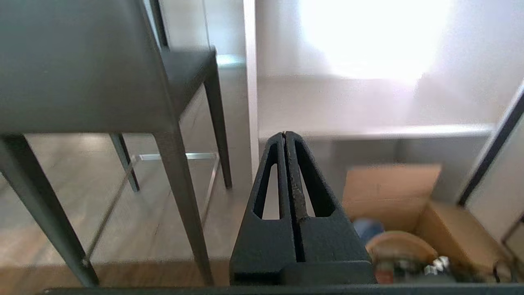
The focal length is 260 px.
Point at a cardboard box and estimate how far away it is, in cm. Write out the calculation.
Location: (388, 189)
Edges: (347, 173), (484, 229)
Size in pixels = √((484 − 347)² + (229 − 173)²) = 148 px
True size ≈ 35.8 cm
Depth = focal length × true size ÷ size in pixels = 260 × 35.8 ÷ 148 = 62.9 cm
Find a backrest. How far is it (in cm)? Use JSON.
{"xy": [84, 80], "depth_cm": 39.6}
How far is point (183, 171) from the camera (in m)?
0.51
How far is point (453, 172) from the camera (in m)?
0.69
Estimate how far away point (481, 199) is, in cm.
63.1
